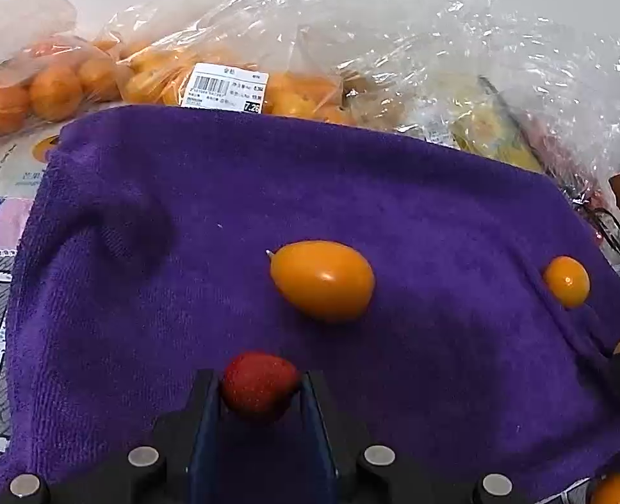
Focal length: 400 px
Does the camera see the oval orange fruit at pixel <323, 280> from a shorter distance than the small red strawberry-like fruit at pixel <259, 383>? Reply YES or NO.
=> NO.
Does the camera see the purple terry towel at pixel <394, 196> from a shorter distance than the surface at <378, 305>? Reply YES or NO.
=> NO.
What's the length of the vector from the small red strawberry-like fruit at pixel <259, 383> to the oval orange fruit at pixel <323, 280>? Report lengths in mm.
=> 54 millimetres.
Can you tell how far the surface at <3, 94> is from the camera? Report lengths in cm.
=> 19.0 centimetres.
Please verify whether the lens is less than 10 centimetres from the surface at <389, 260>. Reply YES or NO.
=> NO.
